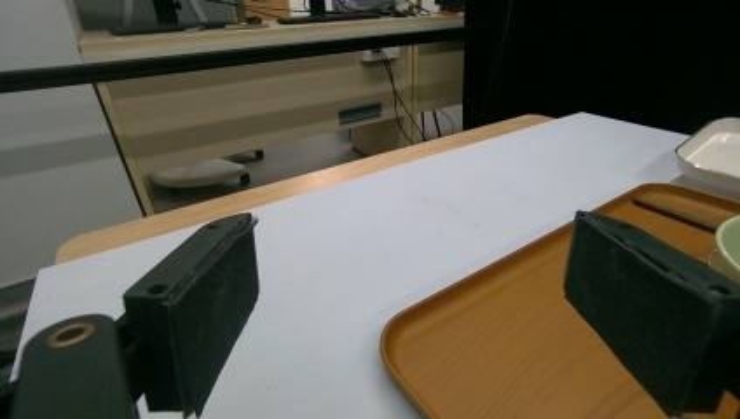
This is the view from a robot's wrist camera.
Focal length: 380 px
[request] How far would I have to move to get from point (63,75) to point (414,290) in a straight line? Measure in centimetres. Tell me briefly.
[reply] About 94.7 centimeters.
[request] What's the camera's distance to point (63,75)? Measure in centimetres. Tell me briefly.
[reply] Its depth is about 81.8 centimeters.
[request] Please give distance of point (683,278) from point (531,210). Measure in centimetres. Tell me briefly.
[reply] My estimate is 33.9 centimeters.
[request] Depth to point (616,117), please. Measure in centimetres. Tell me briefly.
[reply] Maybe 113.0 centimeters.
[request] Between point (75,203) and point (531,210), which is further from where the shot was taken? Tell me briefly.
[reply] Point (75,203), I'd say.
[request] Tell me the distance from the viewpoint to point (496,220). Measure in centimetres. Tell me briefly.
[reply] It's 37.1 centimeters away.
